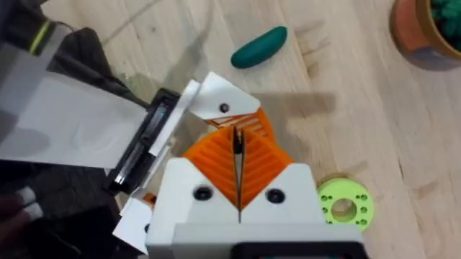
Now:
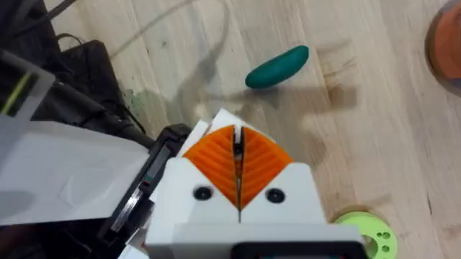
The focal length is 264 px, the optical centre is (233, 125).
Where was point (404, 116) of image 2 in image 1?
[375, 88]
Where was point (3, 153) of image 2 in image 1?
[28, 87]
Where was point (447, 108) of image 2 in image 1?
[412, 80]
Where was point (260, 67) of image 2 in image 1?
[243, 47]
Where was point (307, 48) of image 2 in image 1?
[285, 28]
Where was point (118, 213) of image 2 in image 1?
[121, 166]
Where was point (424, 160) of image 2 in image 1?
[394, 127]
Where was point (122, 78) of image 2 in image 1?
[114, 63]
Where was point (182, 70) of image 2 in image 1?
[171, 53]
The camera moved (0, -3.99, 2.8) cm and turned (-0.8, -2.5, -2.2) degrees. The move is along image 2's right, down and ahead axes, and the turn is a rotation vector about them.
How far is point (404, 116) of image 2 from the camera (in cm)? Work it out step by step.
Match in image 1: (375, 88)
Lens distortion: small
With the camera's turn undone = (375, 88) rotated by (0.8, 2.5, 2.2) degrees = (392, 89)
Disparity in y = 89 − 116 = -27 px
Pixels from centre = 89 − 125 = -36 px
Depth = (focal length × move down − pixels from centre × move ahead) ÷ disparity = (264 × (-3.99) − (-36) × 2.8) ÷ (-27) = (-1053.36 − (-100.8)) ÷ (-27) = -952.56 ÷ (-27) = 35.3 cm
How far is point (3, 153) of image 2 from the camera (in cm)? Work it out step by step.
Match in image 1: (28, 87)
Lens distortion: small
With the camera's turn undone = (28, 87) rotated by (0.8, 2.5, 2.2) degrees = (47, 77)
Disparity in y = 77 − 153 = -76 px
Pixels from centre = 77 − 125 = -48 px
Depth = (focal length × move down − pixels from centre × move ahead) ÷ disparity = (264 × (-3.99) − (-48) × 2.8) ÷ (-76) = (-1053.36 − (-134.4)) ÷ (-76) = -918.96 ÷ (-76) = 12.1 cm
